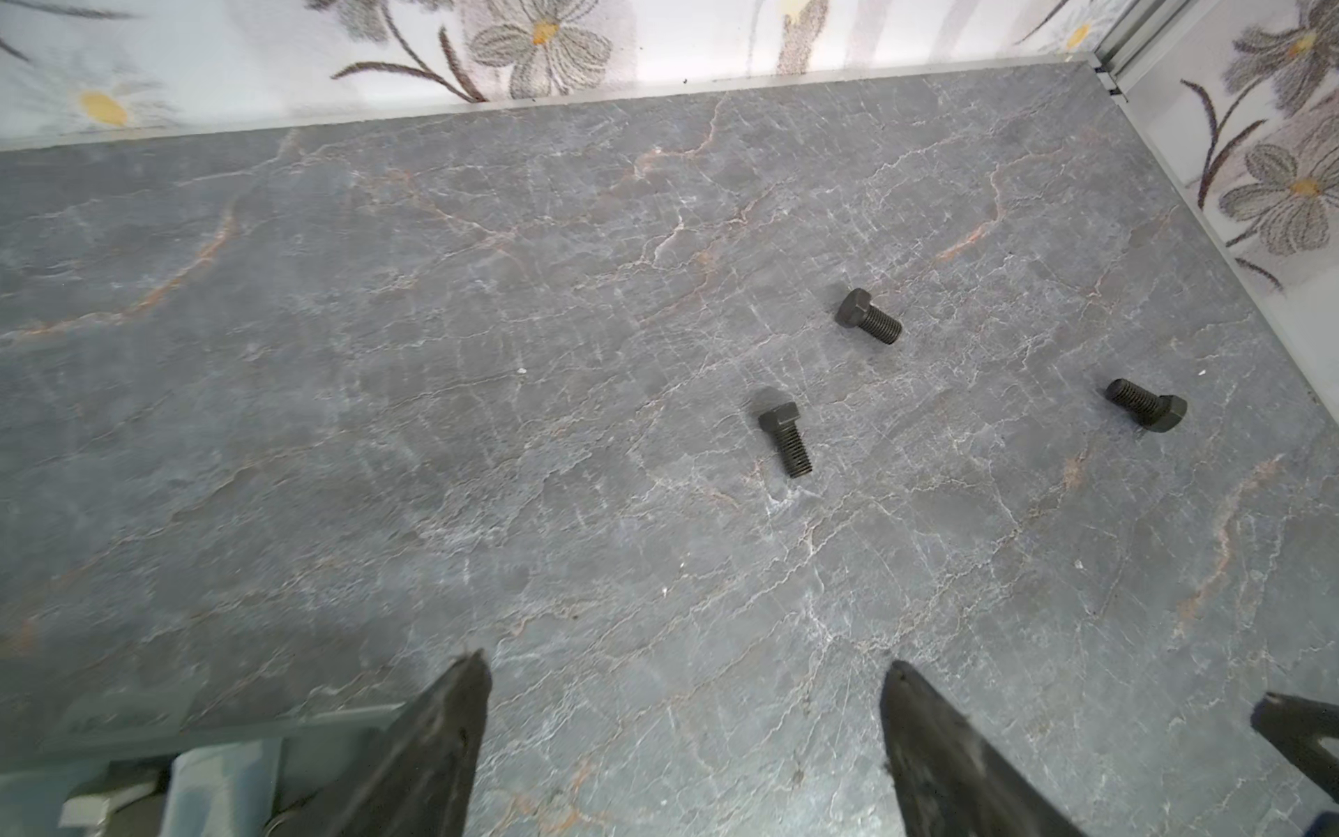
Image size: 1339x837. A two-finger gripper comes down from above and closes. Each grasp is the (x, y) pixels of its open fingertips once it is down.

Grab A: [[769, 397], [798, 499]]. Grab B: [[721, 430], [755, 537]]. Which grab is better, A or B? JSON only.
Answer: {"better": "A", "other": "misses"}

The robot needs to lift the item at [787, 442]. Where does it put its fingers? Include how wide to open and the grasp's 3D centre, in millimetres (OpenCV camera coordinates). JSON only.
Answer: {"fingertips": [[756, 447], [801, 428]], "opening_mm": 32, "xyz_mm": [57, 14, 286]}

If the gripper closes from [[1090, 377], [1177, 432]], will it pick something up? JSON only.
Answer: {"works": true}

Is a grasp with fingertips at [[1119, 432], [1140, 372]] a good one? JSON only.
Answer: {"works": true}

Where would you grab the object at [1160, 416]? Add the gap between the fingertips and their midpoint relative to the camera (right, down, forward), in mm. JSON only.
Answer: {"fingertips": [[1124, 433], [1147, 380]], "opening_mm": 52, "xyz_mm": [322, -5, 334]}

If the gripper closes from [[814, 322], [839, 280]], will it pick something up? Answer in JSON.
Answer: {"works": false, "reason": "slips"}

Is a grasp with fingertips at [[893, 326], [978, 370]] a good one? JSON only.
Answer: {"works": false, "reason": "finger_hits_object"}

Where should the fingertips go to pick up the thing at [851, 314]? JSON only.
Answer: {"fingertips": [[846, 361], [879, 295]]}

